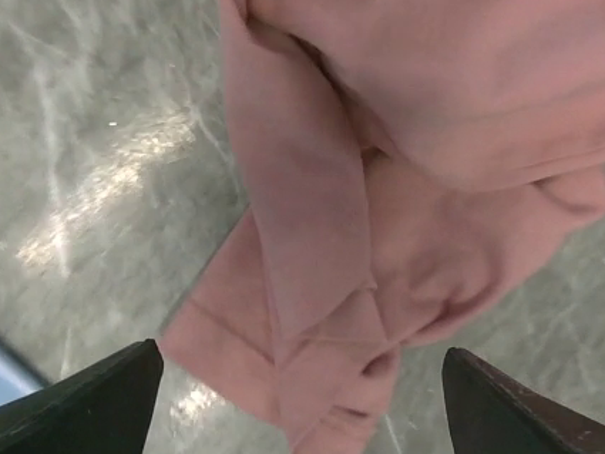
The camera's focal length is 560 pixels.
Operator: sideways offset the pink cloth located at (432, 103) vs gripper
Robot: 3.9 cm to the right
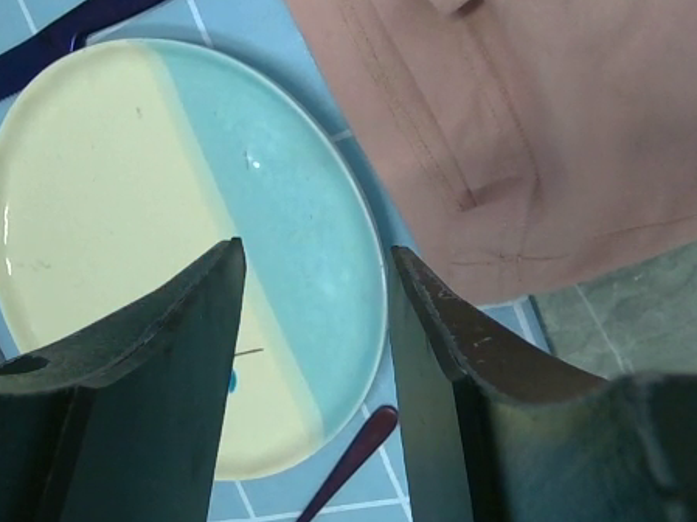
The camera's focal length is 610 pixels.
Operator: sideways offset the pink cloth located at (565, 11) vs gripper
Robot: 8.3 cm to the right
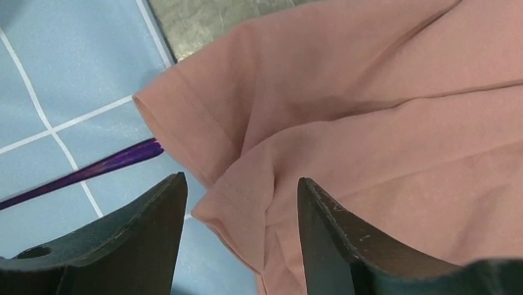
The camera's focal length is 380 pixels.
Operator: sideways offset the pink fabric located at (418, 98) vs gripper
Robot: 10.4 cm to the right
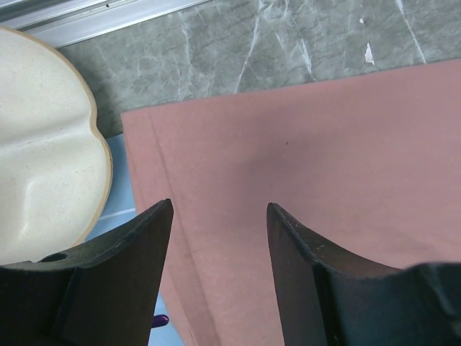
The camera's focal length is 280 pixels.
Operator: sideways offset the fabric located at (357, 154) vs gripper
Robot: 12.8 cm to the right
